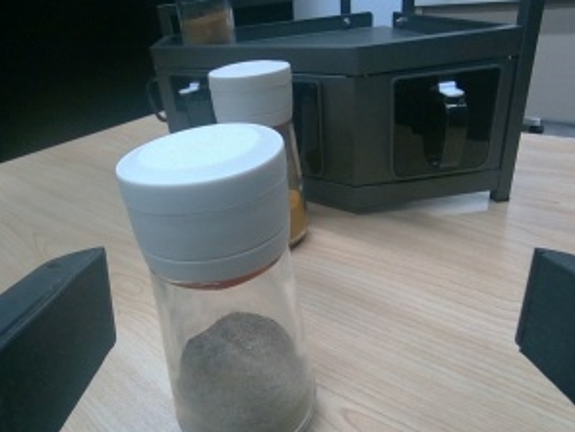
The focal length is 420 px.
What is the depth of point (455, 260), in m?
0.319
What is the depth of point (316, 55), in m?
0.338
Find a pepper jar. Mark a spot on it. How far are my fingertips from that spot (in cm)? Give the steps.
Where the fingertips would meet: pixel (308, 258), depth ≈ 11.2 cm
Pepper jar: pixel (219, 291), depth ≈ 15.2 cm
Ahead = object depth - fingertip depth = 15.2 - 11.2 = 4.0 cm
Right of the fingertips ≈ -2.9 cm
Down from the fingertips ≈ 1.4 cm
Total distance = sqrt(ahead^2 + right^2 + down^2) = sqrt(4.0^2 + (-2.9)^2 + 1.4^2) = 5.1 cm
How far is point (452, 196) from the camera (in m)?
0.406
